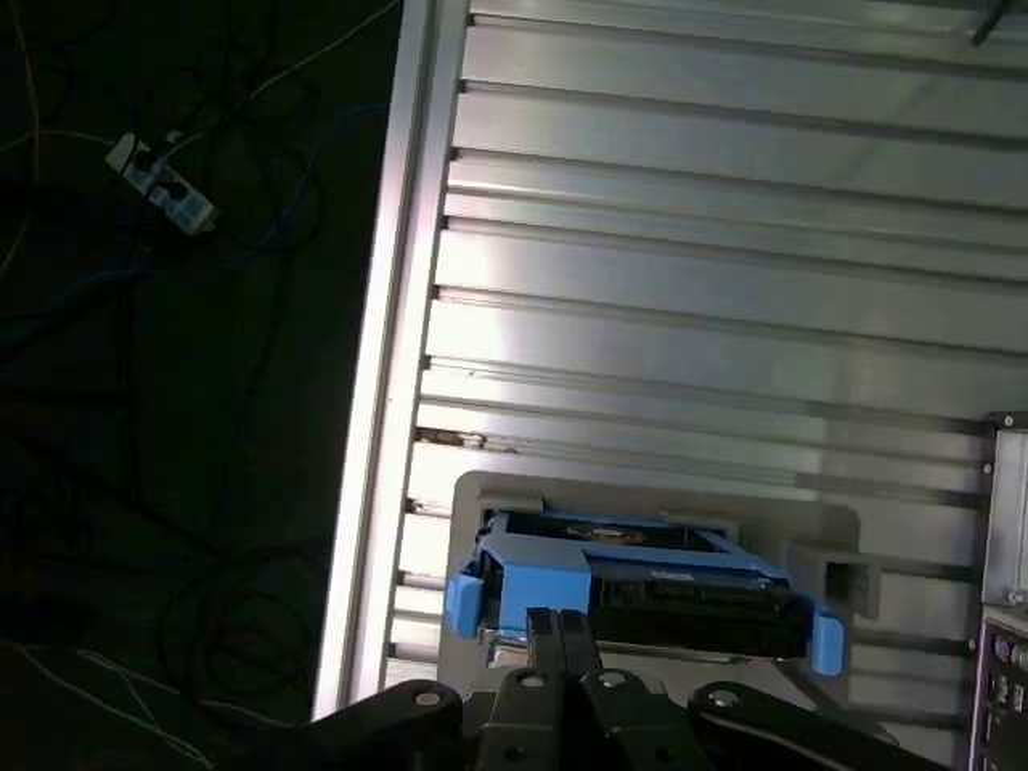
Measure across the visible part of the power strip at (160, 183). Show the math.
Real size ≈ 23.8 cm
Edges: (115, 144), (210, 228)
Size in the image = √((210 - 115)² + (228 - 144)²) = 127 px
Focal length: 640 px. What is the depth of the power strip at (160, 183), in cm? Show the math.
Distance = focal length × real size / size in the image = 640 × 23.8 / 127 = 119.9 cm
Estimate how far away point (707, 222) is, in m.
0.355
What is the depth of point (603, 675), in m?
0.112
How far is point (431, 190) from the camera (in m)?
0.356
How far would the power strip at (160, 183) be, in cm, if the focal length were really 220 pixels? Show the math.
Distance = focal length × real size / size in the image = 220 × 23.8 / 127 = 41.2 cm
